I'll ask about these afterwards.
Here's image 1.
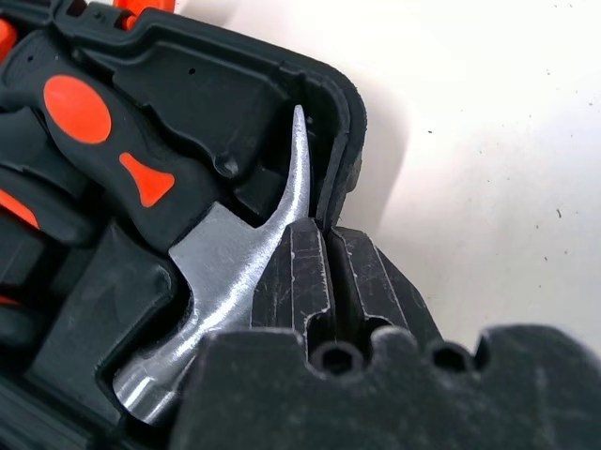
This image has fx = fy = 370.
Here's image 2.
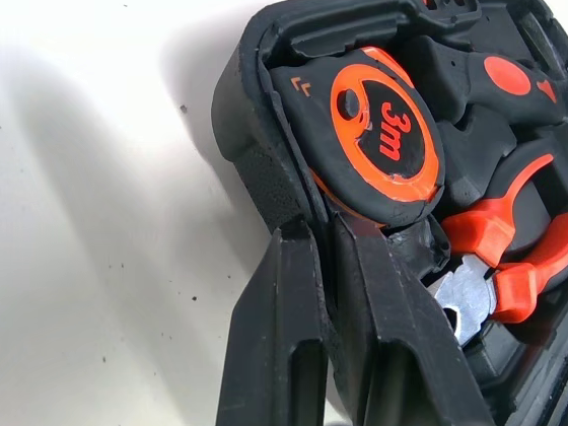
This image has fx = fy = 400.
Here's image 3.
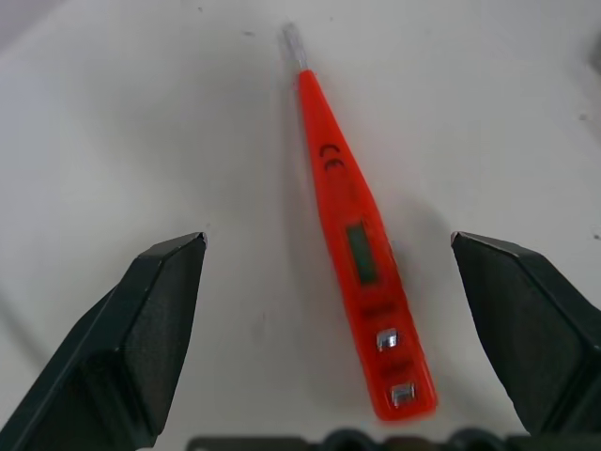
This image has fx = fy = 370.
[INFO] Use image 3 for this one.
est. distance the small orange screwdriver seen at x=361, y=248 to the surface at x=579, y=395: 5.4 cm
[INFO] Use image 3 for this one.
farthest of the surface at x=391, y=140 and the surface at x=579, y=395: The surface at x=391, y=140
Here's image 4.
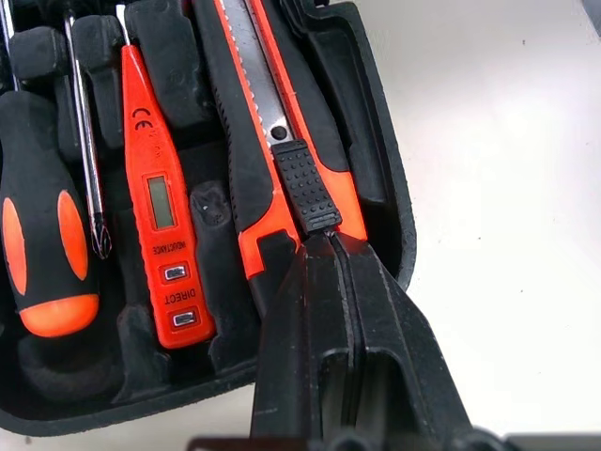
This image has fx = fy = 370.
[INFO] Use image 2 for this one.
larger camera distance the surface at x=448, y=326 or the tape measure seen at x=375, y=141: The tape measure seen at x=375, y=141
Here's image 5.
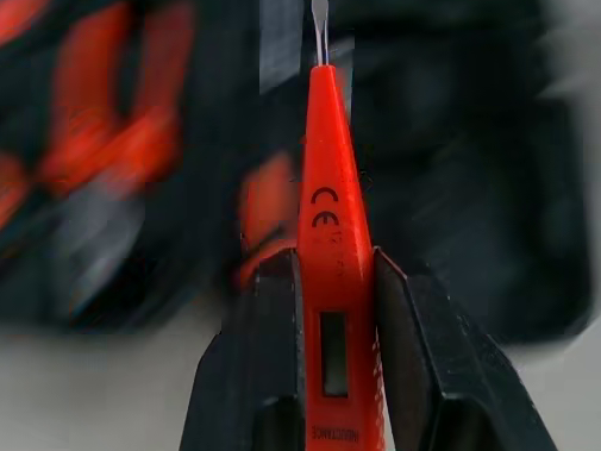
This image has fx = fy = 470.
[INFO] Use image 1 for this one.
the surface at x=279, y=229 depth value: 11.5 cm
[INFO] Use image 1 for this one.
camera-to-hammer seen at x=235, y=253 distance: 11.5 cm
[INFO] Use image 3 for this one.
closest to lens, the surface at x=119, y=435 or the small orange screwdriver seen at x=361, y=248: The surface at x=119, y=435
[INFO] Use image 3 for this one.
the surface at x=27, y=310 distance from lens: 11.1 cm
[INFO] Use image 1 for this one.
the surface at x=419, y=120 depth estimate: 13.1 cm
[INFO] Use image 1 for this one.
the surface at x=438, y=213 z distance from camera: 12.2 cm
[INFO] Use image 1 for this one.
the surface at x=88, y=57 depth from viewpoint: 14.6 cm
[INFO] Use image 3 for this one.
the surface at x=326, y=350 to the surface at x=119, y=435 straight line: 5.6 cm
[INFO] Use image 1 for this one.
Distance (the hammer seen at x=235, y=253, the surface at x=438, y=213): 6.7 cm
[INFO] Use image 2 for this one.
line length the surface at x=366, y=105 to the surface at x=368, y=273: 5.6 cm
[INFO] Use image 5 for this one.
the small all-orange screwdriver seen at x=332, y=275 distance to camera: 9.1 cm
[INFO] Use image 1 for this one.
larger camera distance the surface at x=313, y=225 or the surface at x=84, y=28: The surface at x=84, y=28
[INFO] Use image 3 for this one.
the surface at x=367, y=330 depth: 9.8 cm
